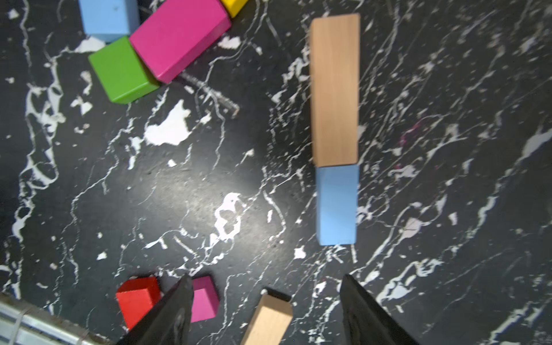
Q: Which way is the short light blue block located at x=336, y=178 from the hand, and how far along each of the hand's axes? Measure in m.
A: Right: 0.050 meters, then up: 0.021 meters, then forward: 0.066 meters
Q: In a straight line, how far is the magenta cube located at x=187, y=24 from the fingertips? Measure in m.
A: Approximately 0.151 meters
Q: To center the gripper on the red block located at x=139, y=293, go left or right?
A: Left
